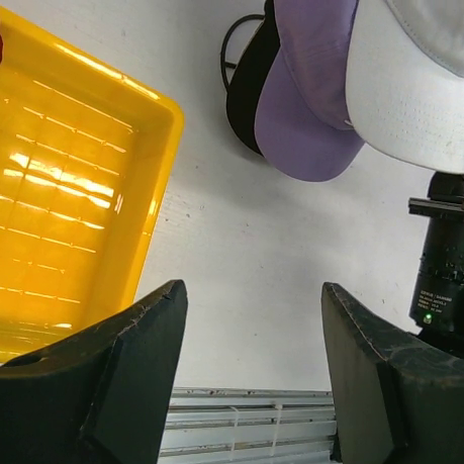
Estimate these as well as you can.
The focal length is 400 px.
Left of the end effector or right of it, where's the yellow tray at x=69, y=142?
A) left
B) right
A)
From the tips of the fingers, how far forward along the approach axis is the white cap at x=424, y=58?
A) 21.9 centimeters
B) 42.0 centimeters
A)
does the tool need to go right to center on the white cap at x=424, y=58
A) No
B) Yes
B)
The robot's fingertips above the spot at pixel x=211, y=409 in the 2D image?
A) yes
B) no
A)
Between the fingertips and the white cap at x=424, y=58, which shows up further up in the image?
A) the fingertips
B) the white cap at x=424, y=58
B)
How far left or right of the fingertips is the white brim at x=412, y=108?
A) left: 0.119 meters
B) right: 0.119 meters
B)
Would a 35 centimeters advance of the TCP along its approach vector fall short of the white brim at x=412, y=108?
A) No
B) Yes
A)
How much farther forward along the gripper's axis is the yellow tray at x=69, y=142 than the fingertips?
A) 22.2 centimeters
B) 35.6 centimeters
A)
